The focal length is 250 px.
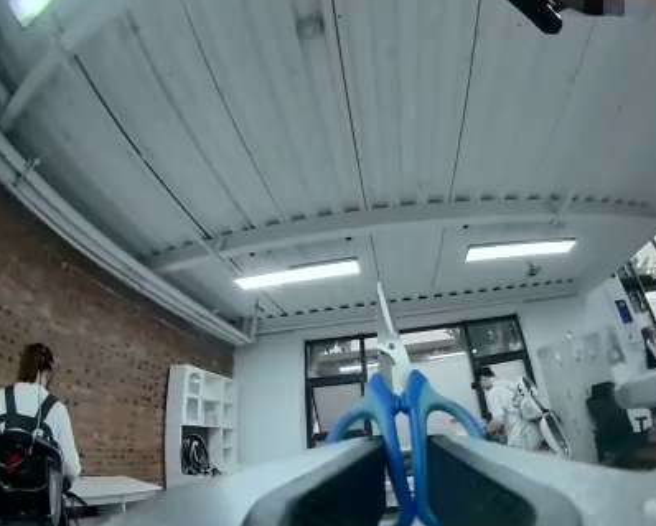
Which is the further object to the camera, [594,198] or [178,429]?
[178,429]

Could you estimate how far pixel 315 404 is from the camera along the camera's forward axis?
3258 millimetres

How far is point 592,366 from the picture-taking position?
1.774 m

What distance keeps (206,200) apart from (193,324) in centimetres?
180.8

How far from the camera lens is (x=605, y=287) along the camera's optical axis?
2.564m

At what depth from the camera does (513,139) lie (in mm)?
1382

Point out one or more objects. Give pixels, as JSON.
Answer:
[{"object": "backpack", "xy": [27, 449]}, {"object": "scissors", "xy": [396, 424]}, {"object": "white ribbed ceiling", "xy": [406, 61]}]

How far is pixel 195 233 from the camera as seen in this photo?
206.2 cm

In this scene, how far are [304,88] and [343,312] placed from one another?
9.192 ft

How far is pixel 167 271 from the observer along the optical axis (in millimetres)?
2424

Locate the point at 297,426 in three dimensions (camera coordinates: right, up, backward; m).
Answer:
(-0.514, -2.153, -2.981)

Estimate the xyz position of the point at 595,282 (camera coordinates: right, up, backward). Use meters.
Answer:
(3.958, -0.101, -2.394)

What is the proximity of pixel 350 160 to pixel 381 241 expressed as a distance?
908 mm

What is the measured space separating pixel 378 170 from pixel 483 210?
0.911 meters

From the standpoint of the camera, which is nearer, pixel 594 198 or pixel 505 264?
pixel 594 198

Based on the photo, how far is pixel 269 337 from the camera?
3.813 m

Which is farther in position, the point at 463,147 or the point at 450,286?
the point at 450,286

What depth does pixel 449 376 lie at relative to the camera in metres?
2.923
